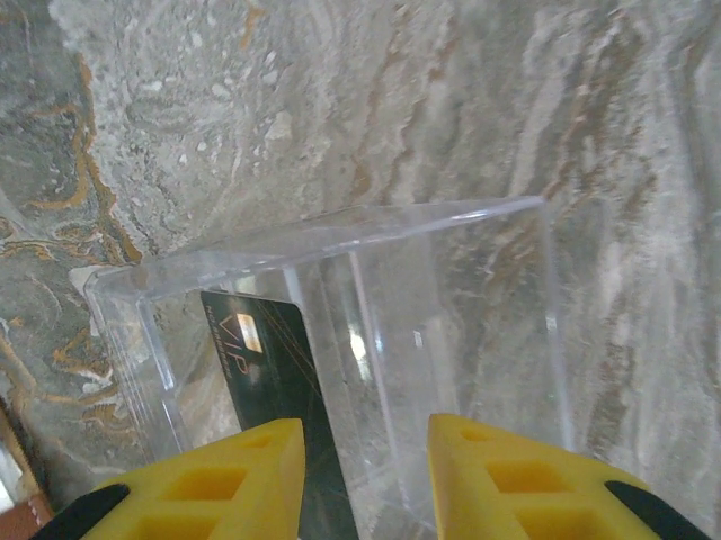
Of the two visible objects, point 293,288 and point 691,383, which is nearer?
point 293,288

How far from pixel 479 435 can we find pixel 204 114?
12.0cm

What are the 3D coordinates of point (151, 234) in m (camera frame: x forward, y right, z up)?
(0.135, -0.065, 0.011)

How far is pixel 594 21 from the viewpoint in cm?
19.2

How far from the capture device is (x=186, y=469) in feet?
0.230

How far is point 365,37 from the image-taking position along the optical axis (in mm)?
153

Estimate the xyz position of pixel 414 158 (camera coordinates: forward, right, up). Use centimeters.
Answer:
(16.7, 2.0, 4.3)

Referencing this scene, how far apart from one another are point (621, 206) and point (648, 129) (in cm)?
4.0

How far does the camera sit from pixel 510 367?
200mm

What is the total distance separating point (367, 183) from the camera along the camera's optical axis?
16.1 cm

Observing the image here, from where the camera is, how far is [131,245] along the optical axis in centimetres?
13.4

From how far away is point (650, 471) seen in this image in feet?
0.835

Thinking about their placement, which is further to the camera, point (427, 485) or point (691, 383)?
point (691, 383)

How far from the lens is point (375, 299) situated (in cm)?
16.9

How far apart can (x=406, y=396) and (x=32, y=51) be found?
0.546 ft

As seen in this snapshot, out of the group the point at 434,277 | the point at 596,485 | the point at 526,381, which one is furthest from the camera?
the point at 526,381

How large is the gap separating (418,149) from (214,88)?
0.075 metres
